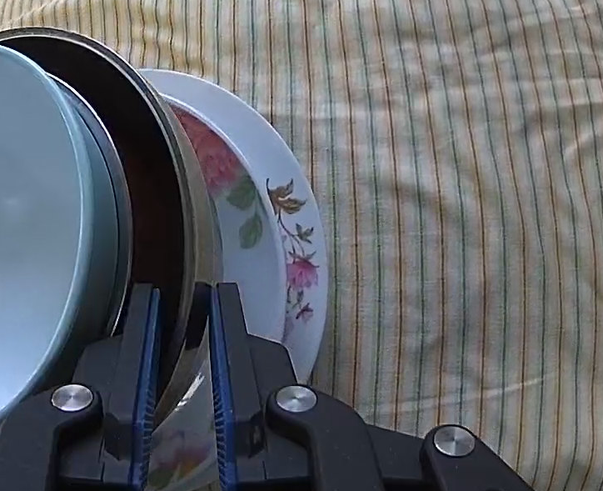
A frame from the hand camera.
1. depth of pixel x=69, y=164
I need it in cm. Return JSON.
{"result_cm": 11.3}
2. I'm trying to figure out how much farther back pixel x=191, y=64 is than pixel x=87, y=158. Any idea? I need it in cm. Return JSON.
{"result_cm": 14.6}
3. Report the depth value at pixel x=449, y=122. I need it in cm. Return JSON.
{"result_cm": 22.1}
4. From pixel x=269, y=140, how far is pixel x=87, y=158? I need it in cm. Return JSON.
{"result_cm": 11.3}
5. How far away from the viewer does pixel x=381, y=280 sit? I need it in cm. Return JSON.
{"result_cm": 21.8}
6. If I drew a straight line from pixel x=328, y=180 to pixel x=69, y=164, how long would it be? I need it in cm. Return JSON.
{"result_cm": 13.5}
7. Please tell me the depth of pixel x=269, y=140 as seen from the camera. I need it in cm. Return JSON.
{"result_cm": 20.9}
